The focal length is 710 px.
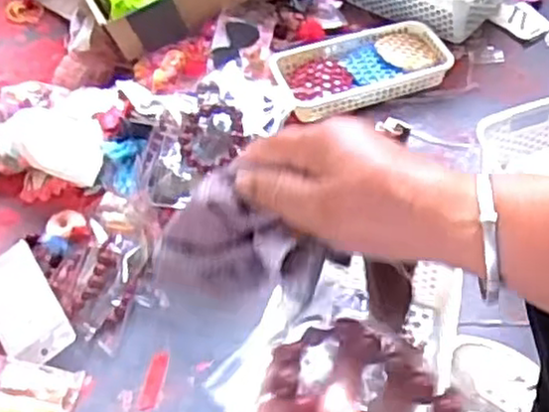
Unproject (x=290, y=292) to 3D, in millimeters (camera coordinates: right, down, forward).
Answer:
(8, 41, 343)

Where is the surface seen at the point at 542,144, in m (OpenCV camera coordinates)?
(0.382, -0.086, 0.968)

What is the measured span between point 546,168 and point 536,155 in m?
0.02

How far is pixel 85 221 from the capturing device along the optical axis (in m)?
0.94

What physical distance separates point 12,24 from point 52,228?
498mm

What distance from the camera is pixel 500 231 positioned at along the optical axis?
312 millimetres

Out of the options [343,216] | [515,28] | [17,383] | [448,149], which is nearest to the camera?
[343,216]

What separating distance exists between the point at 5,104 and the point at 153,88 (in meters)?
0.20

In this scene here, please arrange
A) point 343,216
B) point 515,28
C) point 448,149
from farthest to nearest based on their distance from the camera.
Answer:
point 515,28
point 448,149
point 343,216

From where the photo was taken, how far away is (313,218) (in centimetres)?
34.1

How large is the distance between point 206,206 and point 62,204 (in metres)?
0.71

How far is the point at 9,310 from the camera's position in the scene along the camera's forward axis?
2.883 feet

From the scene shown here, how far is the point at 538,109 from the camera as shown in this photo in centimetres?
92.0

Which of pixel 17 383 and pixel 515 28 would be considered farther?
pixel 515 28

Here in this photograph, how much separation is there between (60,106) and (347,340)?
2.653 ft

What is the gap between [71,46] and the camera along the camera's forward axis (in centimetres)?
111.5

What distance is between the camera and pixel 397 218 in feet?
1.06

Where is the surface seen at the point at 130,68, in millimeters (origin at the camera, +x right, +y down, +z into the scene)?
(-220, -216, 1137)

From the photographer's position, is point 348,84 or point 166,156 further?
point 348,84

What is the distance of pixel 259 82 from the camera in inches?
41.54

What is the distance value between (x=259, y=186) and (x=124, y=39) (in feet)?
2.62

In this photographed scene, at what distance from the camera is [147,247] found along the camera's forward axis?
0.90 m
